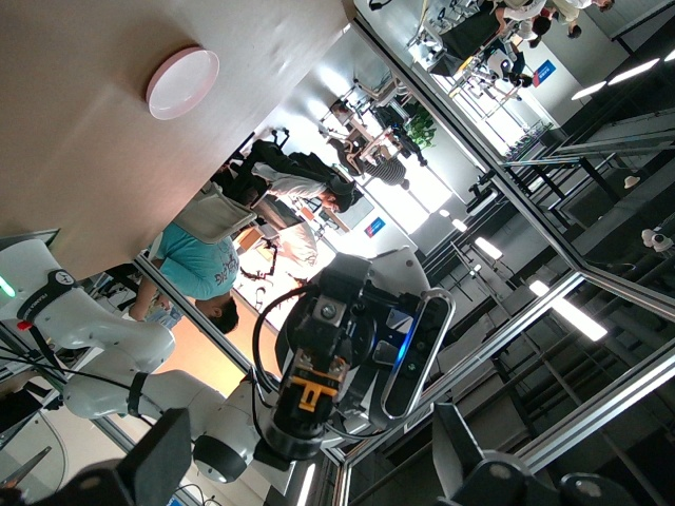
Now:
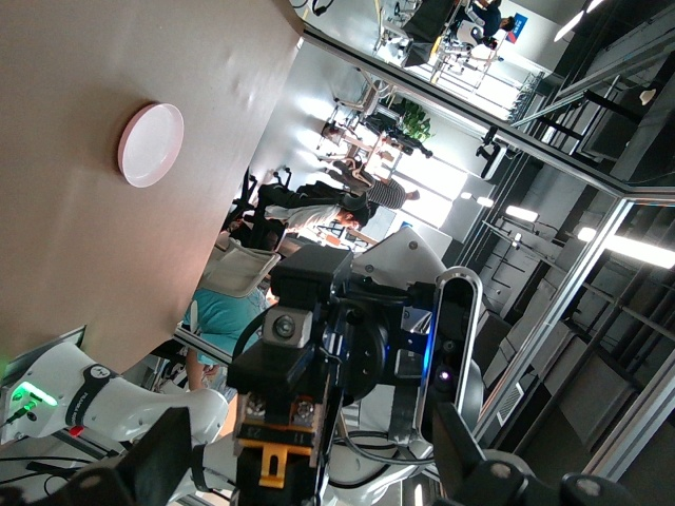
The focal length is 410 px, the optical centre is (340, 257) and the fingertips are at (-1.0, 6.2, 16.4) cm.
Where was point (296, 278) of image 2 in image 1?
[338, 279]
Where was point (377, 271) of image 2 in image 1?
[377, 276]
